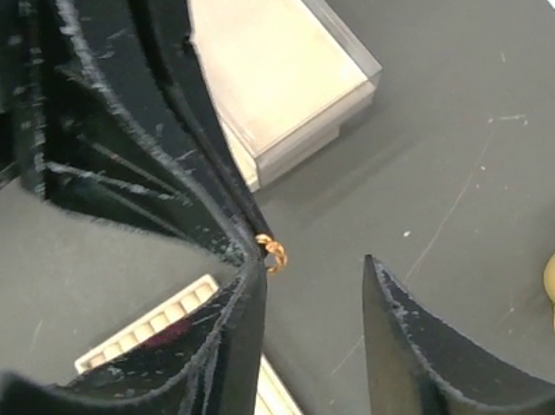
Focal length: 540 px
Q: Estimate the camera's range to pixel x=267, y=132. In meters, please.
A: 0.499
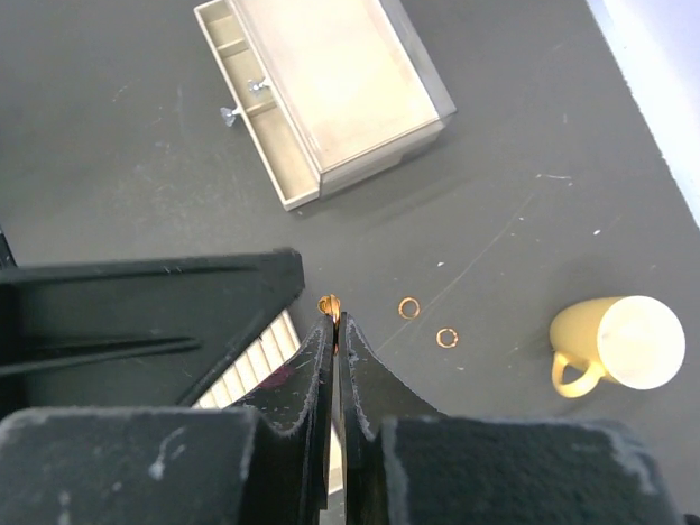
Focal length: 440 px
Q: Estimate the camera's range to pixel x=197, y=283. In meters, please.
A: 0.121
